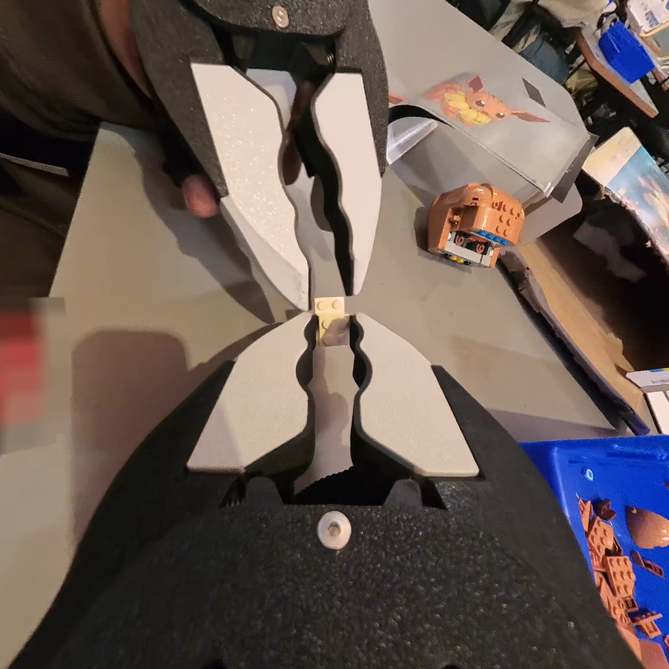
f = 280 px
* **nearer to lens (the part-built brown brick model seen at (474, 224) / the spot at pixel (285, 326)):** the spot at pixel (285, 326)
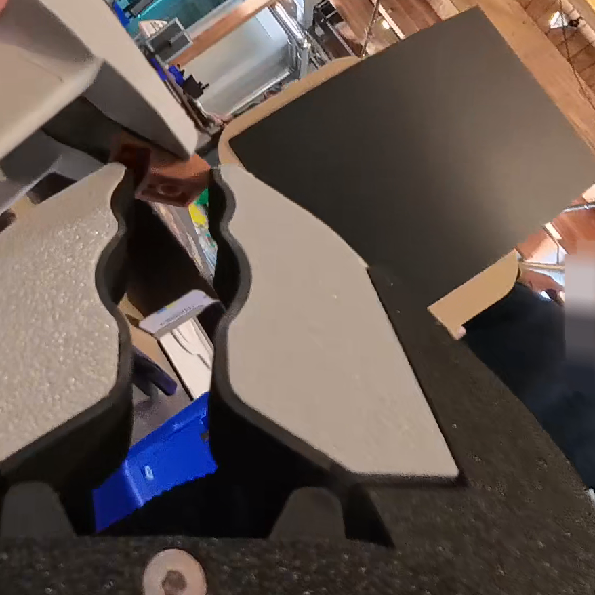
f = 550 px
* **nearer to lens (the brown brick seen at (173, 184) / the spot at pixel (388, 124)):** the brown brick seen at (173, 184)
